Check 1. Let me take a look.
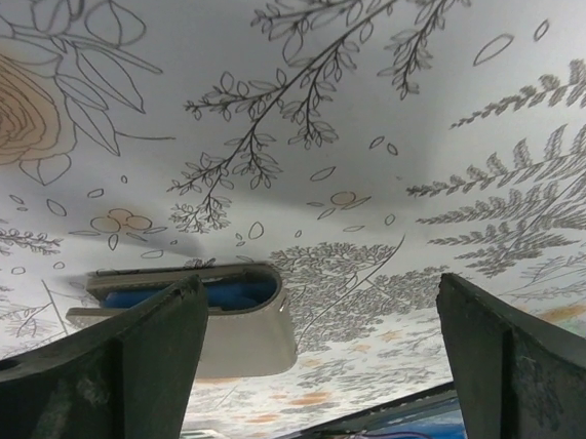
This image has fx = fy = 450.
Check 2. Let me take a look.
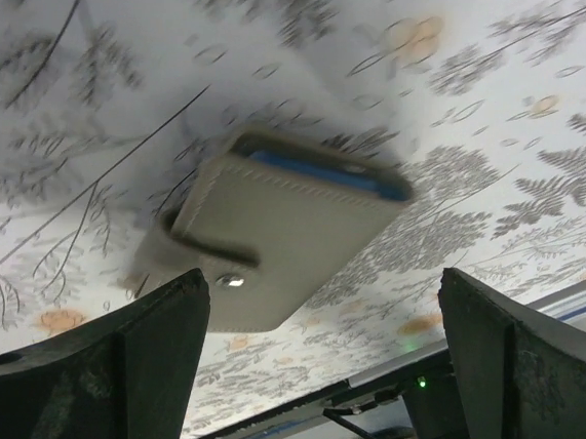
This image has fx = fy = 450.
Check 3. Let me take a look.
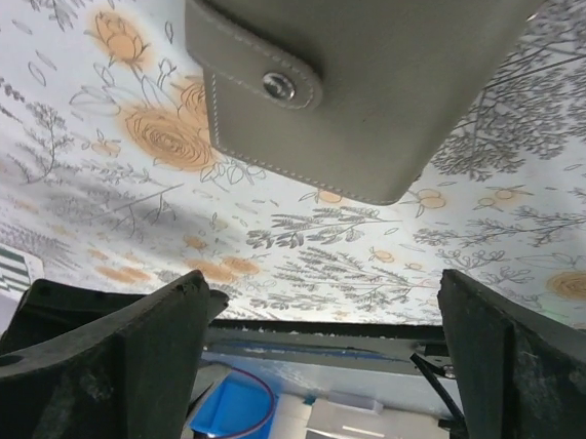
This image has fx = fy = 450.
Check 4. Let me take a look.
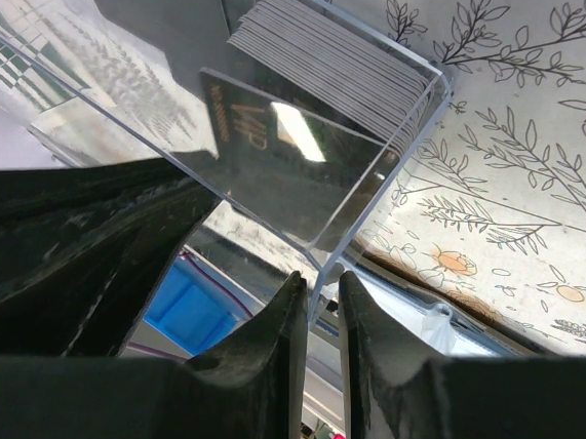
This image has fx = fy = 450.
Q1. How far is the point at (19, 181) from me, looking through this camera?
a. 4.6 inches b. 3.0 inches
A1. a

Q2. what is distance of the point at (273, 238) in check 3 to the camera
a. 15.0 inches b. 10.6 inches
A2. b

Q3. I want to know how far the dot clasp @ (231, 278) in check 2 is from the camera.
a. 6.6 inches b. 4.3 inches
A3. a

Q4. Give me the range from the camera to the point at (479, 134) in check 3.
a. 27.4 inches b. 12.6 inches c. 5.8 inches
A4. c

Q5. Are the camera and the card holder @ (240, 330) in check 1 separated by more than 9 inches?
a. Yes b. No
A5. b

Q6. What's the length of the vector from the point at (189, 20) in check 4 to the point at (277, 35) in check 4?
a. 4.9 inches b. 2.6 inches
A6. b

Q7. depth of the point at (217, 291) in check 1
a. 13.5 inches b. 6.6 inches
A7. b

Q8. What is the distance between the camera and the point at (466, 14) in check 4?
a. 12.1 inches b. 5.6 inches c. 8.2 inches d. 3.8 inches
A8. d

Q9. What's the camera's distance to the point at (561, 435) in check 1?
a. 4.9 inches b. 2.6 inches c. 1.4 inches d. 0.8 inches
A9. b

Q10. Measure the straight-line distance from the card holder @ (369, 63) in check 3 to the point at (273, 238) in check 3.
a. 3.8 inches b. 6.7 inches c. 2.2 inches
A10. b

